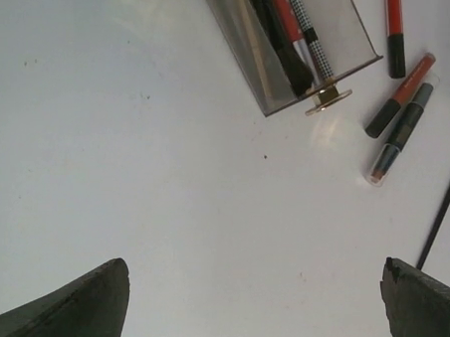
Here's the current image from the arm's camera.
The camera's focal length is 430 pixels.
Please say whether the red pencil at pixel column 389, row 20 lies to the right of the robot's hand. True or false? True
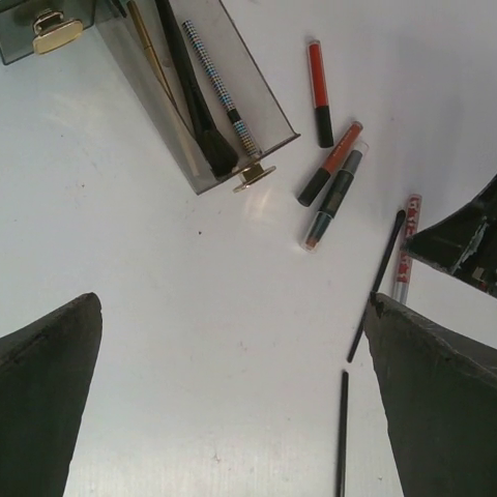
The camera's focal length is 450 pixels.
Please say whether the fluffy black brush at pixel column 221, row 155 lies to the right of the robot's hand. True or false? False
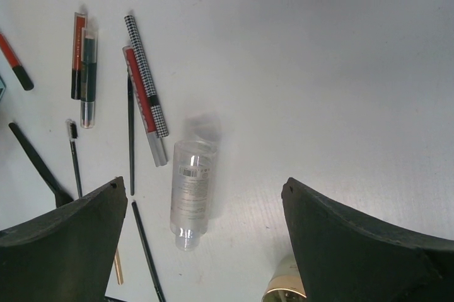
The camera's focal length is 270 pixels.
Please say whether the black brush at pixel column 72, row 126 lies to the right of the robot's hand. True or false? False
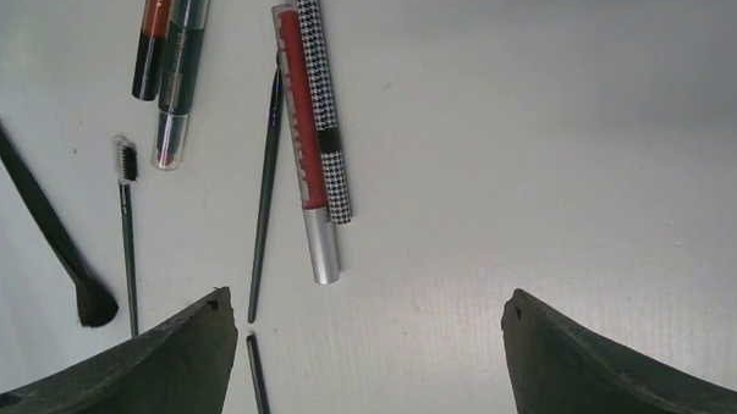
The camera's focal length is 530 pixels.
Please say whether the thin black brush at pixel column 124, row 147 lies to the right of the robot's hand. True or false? False
